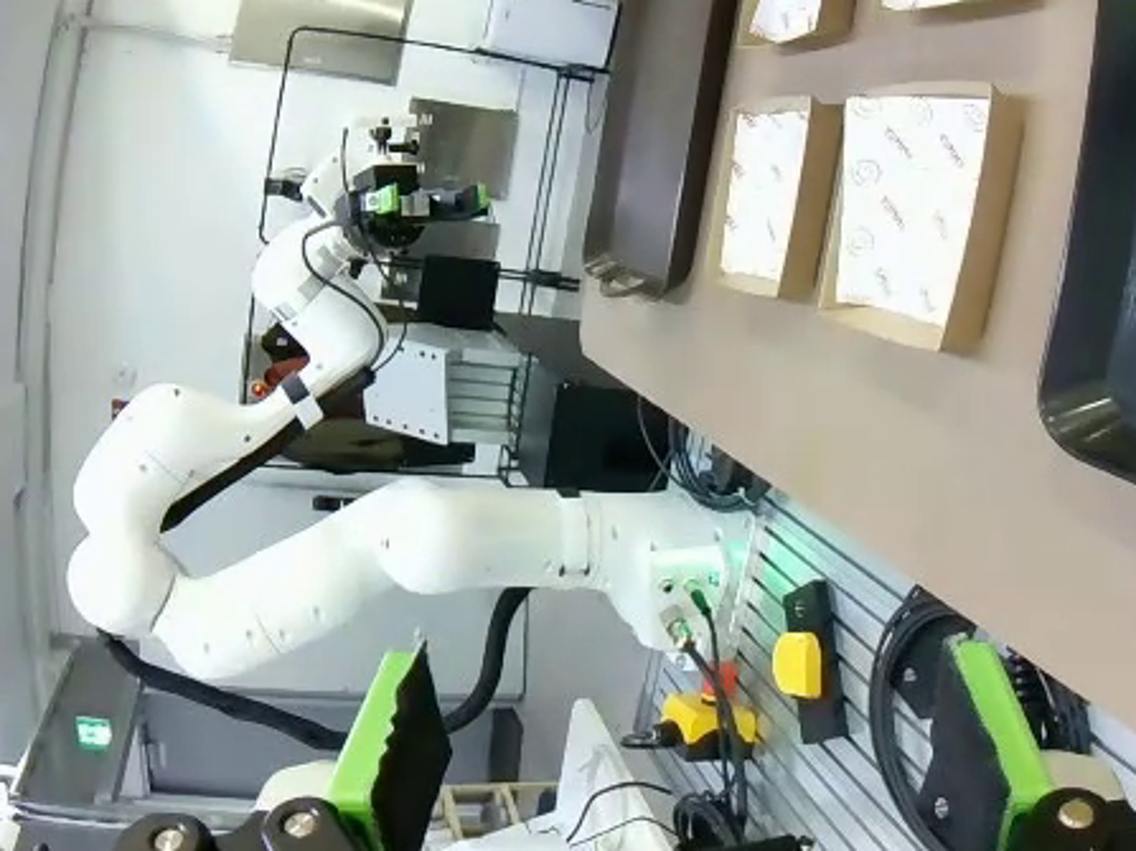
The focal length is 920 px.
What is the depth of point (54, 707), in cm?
342.8
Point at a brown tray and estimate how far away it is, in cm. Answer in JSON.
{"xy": [677, 21], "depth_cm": 92.8}
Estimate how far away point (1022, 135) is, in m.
0.454
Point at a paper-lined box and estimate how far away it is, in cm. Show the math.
Location: (778, 166)
Endpoints: (757, 292), (788, 99)
Apparent span = sqrt((788 - 757)**2 + (292 - 99)**2) = 195 px
Physical span ~ 14.9 cm
Distance = focal length * physical span / apparent span = 920 * 14.9 / 195 = 70.3 cm
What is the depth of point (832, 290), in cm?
58.9
